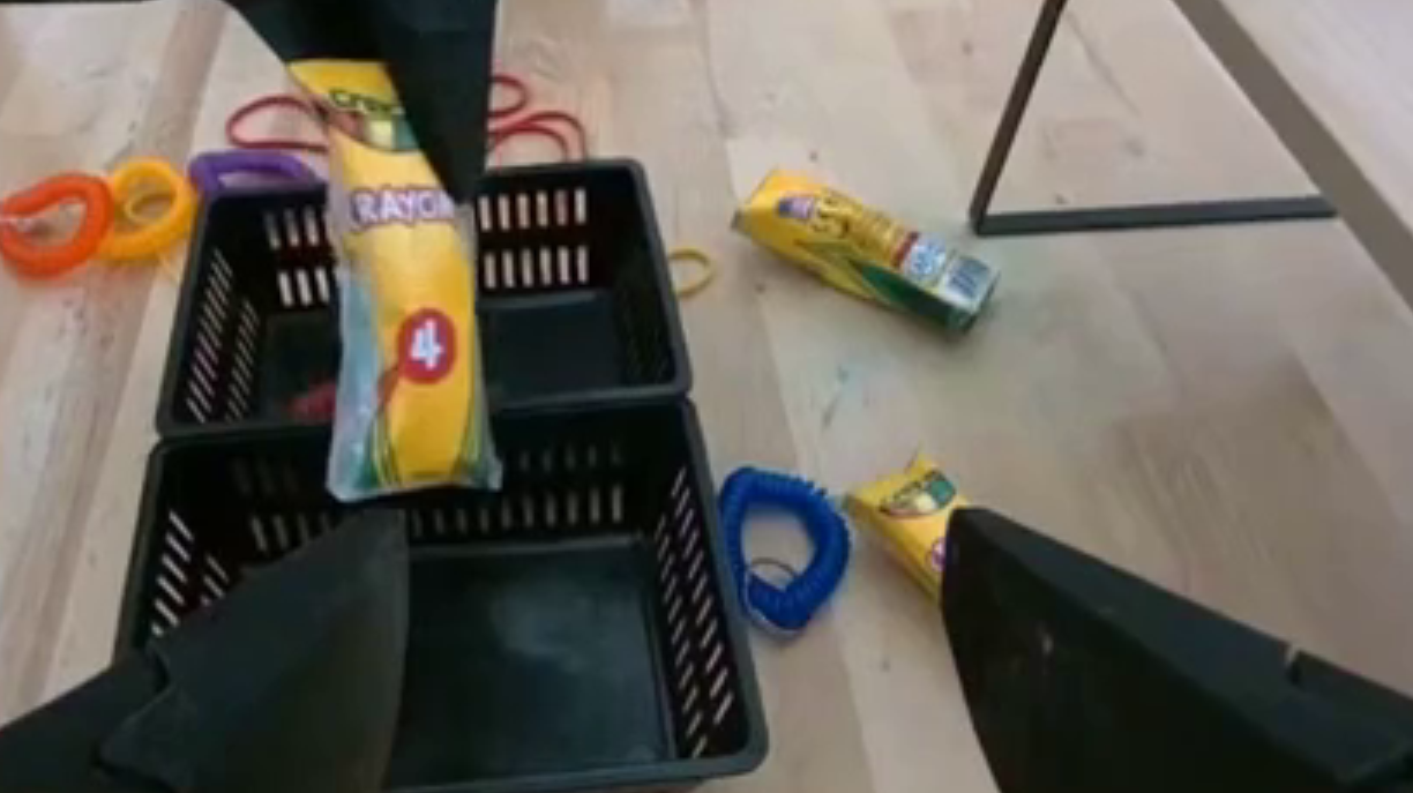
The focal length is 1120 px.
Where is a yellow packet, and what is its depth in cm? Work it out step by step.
Pixel: (406, 389)
Opposite edges: (377, 67), (416, 487)
Size in pixels = √((416 - 377)² + (487 - 67)²) = 422 px
Physical size ≈ 8.8 cm
Distance = focal length × physical size / size in pixels = 1120 × 8.8 / 422 = 23.4 cm
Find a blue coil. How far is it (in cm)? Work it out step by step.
Pixel: (784, 604)
Opposite edges: (765, 471), (813, 616)
Size in pixels = √((813 - 765)² + (616 - 471)²) = 153 px
Physical size ≈ 5.0 cm
Distance = focal length × physical size / size in pixels = 1120 × 5.0 / 153 = 36.6 cm
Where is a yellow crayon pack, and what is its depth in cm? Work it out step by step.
Pixel: (839, 237)
Opposite edges: (748, 197), (983, 309)
Size in pixels = √((983 - 748)² + (309 - 197)²) = 260 px
Physical size ≈ 9.4 cm
Distance = focal length × physical size / size in pixels = 1120 × 9.4 / 260 = 40.5 cm
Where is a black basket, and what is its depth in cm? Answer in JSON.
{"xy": [576, 663], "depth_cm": 32.8}
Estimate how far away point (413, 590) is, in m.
0.34
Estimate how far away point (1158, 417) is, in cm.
38.5
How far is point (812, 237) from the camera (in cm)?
41.6
